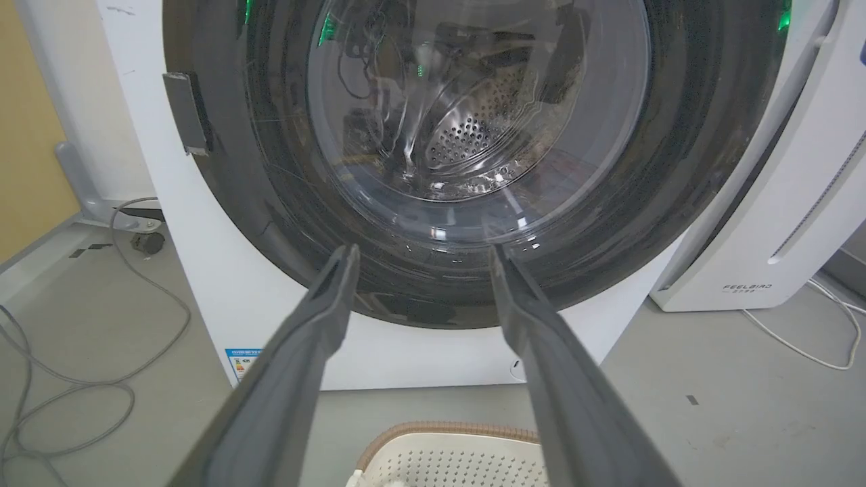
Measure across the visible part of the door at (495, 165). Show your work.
True size ≈ 48.9 cm
Opposite edges: (197, 165), (737, 165)
Apparent size = 737 - 197 = 540 px
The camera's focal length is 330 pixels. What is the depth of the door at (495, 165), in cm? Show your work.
Depth = focal length · true size / apparent size = 330 · 48.9 / 540 = 29.9 cm
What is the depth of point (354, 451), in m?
0.487
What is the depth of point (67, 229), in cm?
79.5
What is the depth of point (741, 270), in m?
0.714
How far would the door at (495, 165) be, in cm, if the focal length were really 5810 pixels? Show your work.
Depth = focal length · true size / apparent size = 5810 · 48.9 / 540 = 526.1 cm
